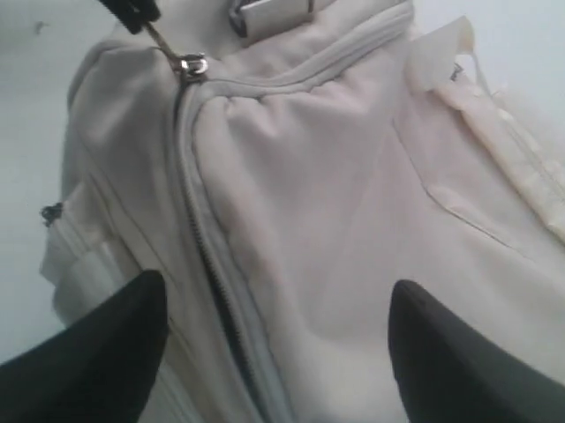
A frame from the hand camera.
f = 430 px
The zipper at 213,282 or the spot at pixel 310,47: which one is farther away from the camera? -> the spot at pixel 310,47
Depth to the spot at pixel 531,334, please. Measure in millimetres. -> 307 millimetres
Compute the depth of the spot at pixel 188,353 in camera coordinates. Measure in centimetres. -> 17.9 centimetres
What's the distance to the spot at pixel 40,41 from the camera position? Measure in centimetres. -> 41.7 centimetres
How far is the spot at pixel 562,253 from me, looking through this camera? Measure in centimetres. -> 33.0 centimetres
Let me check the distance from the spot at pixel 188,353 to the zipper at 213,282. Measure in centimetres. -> 3.4 centimetres
